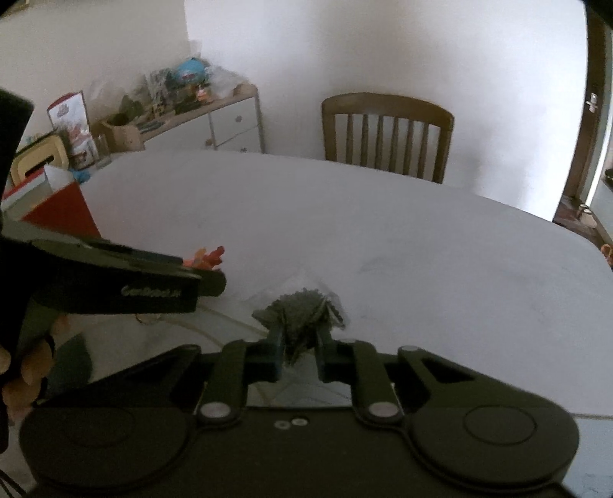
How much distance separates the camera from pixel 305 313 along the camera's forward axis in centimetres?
13.6

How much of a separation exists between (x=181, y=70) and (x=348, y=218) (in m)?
1.114

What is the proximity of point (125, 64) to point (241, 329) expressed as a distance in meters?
1.142

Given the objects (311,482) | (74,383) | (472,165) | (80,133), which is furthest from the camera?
(472,165)

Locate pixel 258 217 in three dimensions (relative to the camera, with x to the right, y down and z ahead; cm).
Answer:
(-4.6, -4.8, 30.9)

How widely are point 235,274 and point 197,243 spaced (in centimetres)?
7.1

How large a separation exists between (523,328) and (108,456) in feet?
0.834

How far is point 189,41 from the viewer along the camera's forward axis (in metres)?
0.945

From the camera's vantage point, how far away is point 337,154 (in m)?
0.988

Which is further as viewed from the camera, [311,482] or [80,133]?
[80,133]

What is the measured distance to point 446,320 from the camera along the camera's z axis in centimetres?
19.0

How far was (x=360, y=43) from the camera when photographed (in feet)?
2.469

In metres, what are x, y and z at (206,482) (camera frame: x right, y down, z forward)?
(-0.015, 0.037, 0.035)

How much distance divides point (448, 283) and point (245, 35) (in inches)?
46.58

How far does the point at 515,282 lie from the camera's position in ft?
0.684

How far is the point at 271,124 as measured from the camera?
1098 millimetres

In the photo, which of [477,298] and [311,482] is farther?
[477,298]

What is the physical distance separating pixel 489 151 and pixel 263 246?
0.961 m

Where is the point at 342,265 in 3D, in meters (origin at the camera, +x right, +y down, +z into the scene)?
(0.036, 0.004, 0.243)

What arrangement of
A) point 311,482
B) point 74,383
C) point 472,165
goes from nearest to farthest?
point 311,482
point 74,383
point 472,165

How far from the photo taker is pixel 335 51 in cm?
80.9

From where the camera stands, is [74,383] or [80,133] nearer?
[74,383]

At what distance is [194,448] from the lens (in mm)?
43
